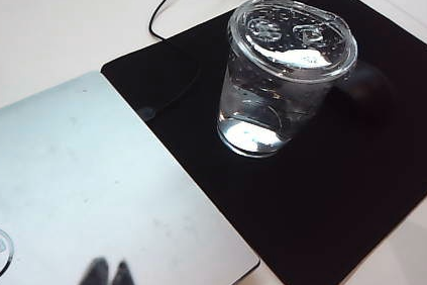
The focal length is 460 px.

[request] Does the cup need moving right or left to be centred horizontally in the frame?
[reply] left
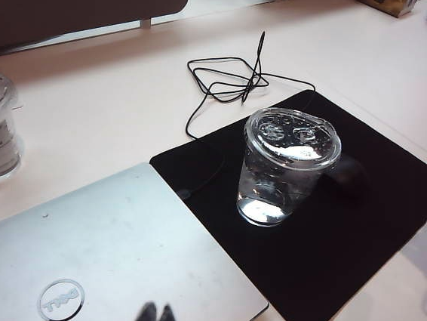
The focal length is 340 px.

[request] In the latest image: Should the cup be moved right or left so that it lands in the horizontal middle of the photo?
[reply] left
